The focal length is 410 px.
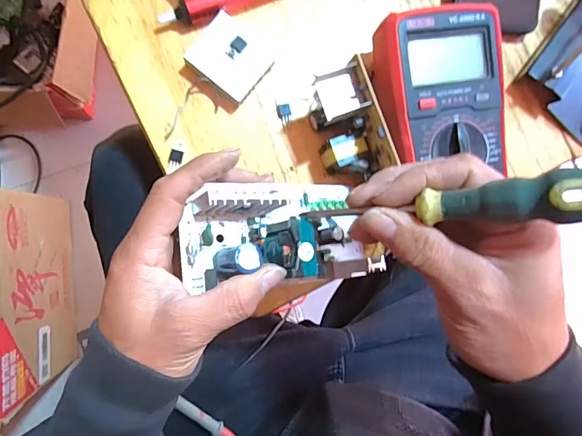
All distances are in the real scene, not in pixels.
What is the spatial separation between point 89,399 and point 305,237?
151mm

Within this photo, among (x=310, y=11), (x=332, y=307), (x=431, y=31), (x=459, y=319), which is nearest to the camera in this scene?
(x=459, y=319)

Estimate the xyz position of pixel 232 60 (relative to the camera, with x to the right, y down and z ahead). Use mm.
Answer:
(-44, -120, 312)

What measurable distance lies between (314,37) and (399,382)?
371 mm

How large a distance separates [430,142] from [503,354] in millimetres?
158

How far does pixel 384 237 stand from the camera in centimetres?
21.7

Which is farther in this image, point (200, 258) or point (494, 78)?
point (494, 78)

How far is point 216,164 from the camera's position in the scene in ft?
0.79

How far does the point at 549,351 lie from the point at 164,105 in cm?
29.8

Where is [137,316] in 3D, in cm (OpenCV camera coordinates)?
(-8.2, 5.3, 22.0)

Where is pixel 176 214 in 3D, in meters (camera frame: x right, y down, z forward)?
(-0.067, -0.002, 0.238)

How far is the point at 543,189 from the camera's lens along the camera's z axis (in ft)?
0.57

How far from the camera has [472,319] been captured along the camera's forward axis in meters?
0.20

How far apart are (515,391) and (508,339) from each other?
3.8 cm

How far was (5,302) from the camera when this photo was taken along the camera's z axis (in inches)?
22.03

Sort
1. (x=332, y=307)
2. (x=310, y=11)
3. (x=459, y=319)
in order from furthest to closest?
(x=332, y=307) → (x=310, y=11) → (x=459, y=319)

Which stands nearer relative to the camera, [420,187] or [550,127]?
[420,187]

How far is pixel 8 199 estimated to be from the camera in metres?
0.57

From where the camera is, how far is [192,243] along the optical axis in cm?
25.3

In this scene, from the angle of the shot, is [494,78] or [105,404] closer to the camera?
[105,404]

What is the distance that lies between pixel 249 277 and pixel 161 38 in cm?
21.2

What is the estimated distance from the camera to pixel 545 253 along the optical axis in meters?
0.20

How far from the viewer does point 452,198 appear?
0.658 feet
